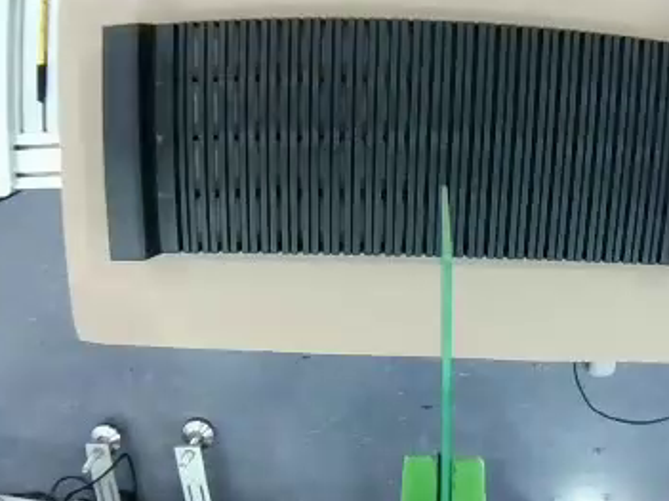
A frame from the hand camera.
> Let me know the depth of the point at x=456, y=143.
Looks like 49.5 cm.
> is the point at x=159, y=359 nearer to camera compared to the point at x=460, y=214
Nope.
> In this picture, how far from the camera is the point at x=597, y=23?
That's 48.4 cm.
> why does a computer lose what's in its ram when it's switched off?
ordinary ram needs constant power to hold its data, so the contents fade once the power is cut.
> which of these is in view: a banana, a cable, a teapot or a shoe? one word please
cable
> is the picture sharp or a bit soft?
it's a bit soft and low-res, though the main shapes are still easy to make out.
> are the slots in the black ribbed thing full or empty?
the slots look empty.
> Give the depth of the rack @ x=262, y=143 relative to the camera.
Close to 50.7 cm.
